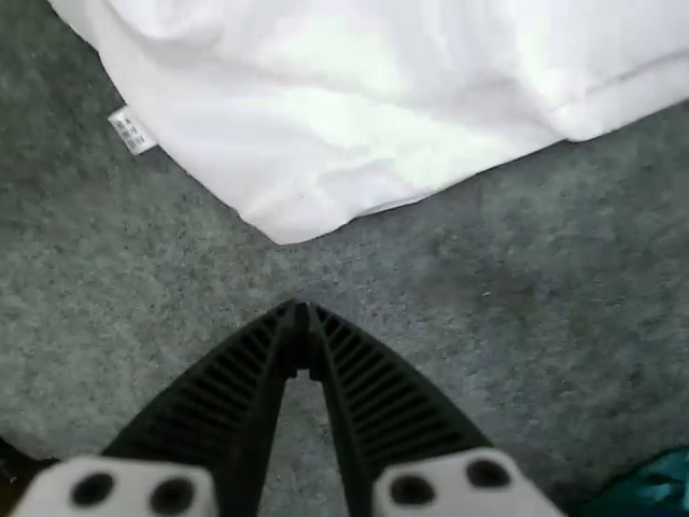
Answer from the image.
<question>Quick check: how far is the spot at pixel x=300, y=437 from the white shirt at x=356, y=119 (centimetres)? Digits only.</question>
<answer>16.4</answer>
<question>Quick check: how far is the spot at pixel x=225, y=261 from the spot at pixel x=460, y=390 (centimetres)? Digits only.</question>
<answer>12.3</answer>
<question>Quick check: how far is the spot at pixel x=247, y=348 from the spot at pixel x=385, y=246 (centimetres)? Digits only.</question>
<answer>9.3</answer>
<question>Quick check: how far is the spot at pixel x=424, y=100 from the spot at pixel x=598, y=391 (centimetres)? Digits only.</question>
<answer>15.8</answer>
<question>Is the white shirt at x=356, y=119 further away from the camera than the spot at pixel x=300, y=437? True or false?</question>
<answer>False.</answer>
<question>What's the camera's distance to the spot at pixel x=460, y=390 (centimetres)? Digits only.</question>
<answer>22.8</answer>
